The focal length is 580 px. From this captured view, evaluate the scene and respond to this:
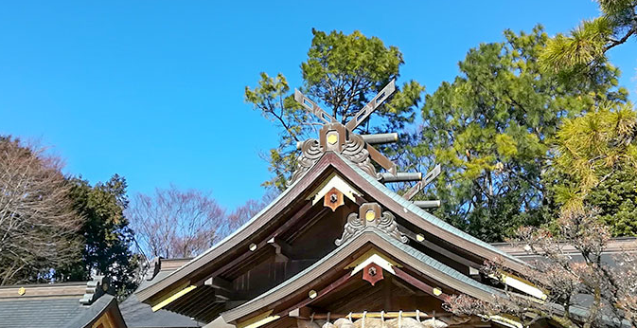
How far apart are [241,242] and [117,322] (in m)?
2.59

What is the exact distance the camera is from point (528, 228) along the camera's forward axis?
797 cm

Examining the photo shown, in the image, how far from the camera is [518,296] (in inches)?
301

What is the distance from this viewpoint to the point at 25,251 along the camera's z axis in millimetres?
28481

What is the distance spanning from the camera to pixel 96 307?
1039 centimetres

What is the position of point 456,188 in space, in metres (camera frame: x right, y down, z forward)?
(6.04, 1.05, 25.09)

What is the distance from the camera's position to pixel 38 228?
29425 millimetres

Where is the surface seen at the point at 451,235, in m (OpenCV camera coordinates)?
(2.05, 1.11, 8.90)

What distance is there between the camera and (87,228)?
1322 inches

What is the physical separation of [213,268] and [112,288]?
85.8 inches

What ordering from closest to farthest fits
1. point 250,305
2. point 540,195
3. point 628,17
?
point 628,17, point 250,305, point 540,195

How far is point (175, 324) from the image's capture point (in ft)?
45.3

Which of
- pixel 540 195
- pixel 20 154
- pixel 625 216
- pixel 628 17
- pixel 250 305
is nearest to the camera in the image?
pixel 628 17

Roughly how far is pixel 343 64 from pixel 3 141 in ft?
58.6

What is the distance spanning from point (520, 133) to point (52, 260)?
2312 centimetres

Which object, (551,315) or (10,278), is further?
(10,278)

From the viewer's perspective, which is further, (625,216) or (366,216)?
(625,216)

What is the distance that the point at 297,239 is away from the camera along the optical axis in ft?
37.0

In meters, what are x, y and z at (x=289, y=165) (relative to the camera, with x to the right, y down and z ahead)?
(-1.41, 0.07, 28.80)

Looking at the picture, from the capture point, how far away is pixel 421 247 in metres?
9.79

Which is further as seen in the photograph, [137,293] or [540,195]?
[540,195]

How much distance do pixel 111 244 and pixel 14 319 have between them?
25.0 meters

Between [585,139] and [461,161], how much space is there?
18543 mm
